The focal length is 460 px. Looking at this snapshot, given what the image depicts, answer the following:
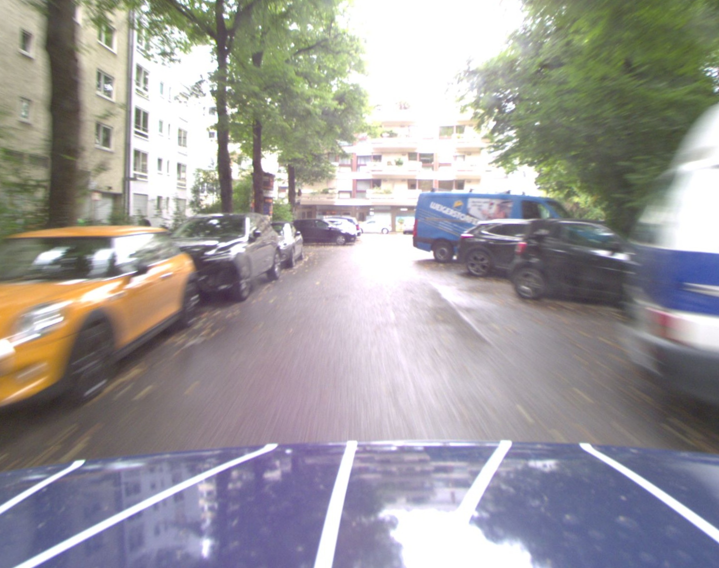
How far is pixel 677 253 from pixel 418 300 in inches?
239

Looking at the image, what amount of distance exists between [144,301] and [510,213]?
1086 centimetres

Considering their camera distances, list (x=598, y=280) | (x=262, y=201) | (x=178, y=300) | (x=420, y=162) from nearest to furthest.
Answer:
(x=178, y=300) < (x=598, y=280) < (x=262, y=201) < (x=420, y=162)

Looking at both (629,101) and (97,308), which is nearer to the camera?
(97,308)

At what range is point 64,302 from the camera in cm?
404

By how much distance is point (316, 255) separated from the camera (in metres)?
18.9

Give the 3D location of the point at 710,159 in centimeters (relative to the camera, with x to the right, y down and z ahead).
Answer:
(254, -91, 324)

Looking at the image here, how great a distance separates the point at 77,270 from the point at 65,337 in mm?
2654

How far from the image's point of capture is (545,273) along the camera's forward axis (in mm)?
8205

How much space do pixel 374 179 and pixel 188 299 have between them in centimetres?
4174

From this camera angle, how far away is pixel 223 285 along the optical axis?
768cm

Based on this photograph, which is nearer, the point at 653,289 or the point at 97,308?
the point at 653,289

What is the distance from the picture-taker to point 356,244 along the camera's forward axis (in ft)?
82.5

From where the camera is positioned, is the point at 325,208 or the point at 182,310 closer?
the point at 182,310

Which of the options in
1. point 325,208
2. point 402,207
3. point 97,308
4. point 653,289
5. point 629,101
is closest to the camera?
point 653,289

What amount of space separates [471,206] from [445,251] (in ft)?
5.45

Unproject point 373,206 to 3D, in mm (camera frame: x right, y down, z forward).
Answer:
(1405, -8331, 47692)

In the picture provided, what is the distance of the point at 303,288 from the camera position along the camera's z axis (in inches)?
415

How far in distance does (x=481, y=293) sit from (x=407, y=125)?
3909 cm

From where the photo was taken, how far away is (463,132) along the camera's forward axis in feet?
141

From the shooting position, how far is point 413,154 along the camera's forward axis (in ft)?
165

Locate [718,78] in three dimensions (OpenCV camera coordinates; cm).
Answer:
(1780, -1019, 2157)

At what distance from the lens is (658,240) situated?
11.0 feet
